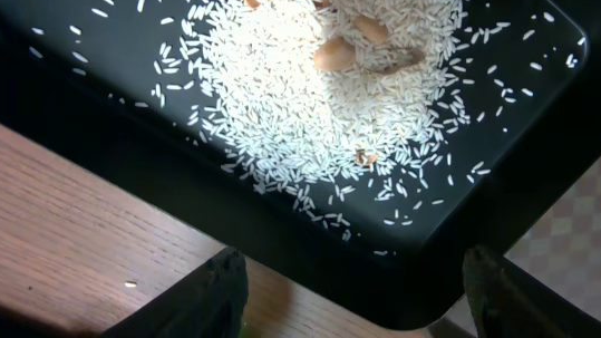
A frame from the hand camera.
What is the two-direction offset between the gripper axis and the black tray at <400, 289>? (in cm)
2.8 cm right and 9.7 cm down.
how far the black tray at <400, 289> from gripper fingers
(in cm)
Roughly 12.7 cm.
